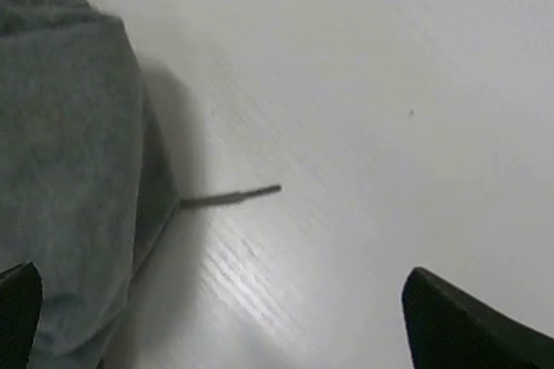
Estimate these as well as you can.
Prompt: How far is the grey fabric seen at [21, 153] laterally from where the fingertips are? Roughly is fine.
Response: Left by 9 cm.

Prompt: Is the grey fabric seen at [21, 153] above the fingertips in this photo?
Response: Yes.

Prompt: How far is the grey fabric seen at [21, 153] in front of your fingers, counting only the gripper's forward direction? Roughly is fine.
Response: 11 cm.

